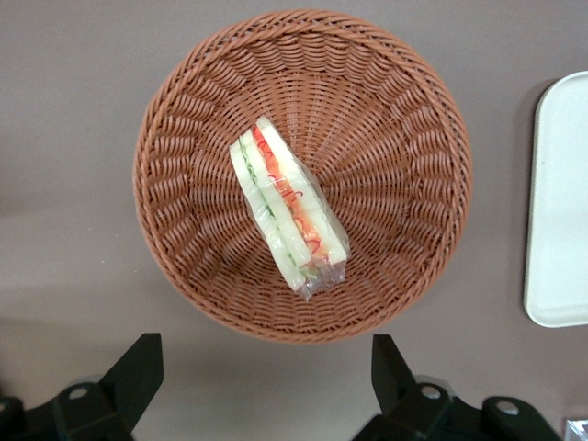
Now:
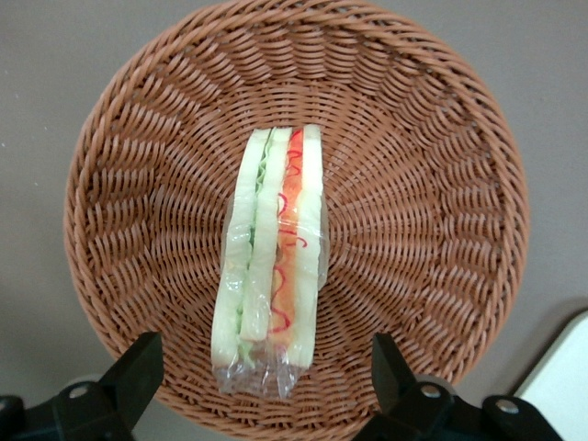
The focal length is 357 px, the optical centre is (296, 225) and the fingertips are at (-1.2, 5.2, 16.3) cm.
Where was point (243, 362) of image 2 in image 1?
[309, 278]
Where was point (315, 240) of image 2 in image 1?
[306, 186]
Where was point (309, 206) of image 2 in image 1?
[289, 170]
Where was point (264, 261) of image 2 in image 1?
[283, 219]
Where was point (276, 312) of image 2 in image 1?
[309, 241]
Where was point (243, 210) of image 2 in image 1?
[255, 199]
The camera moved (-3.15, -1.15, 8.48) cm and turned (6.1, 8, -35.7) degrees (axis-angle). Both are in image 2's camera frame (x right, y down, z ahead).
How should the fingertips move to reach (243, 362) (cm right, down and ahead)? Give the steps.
In image 1: (309, 278)
Lens distortion: small
With the camera's turn undone = (309, 278) rotated by (-6.1, -8, 35.7) degrees = (216, 298)
Shift in y = 298 - 362 = -64 px
Pixels from centre = 298 - 225 = 73 px
Depth = (focal length * move down - pixels from centre * move ahead) / shift = (357 * (-1.15) - 73 * 8.48) / (-64) = (-410.55 - 619.04) / (-64) = -1029.59 / (-64) = 16.1 cm
Right of the camera = (x - centre x) * depth / focal length = (243 - 296) * 16.1 / 357 = -2.4 cm
Down from the camera = (y - centre y) * depth / focal length = (362 - 225) * 16.1 / 357 = 6.2 cm
From the fingertips = (right, down, depth) - fingertips = (-2.4, 6.2, 16.1) - (-1.2, 5.2, 16.3) = (-1.2, 1.0, -0.2) cm
Between the fingers? yes
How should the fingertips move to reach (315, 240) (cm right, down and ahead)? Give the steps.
In image 1: (306, 186)
Lens distortion: small
With the camera's turn undone = (306, 186) rotated by (-6.1, -8, 35.7) degrees = (269, 220)
Shift in x = 269 - 315 = -46 px
Pixels from centre = 269 - 296 = -27 px
Depth = (focal length * move right - pixels from centre * move ahead) / shift = (357 * (-3.15) - (-27) * 8.48) / (-46) = (-1124.55 - (-228.96)) / (-46) = -895.59 / (-46) = 19.5 cm
Right of the camera = (x - centre x) * depth / focal length = (315 - 296) * 19.5 / 357 = 1.0 cm
Down from the camera = (y - centre y) * depth / focal length = (240 - 225) * 19.5 / 357 = 0.8 cm
From the fingertips = (right, down, depth) - fingertips = (1.0, 0.8, 19.5) - (-1.2, 5.2, 16.3) = (2.2, -4.4, 3.2) cm
Between the fingers? no
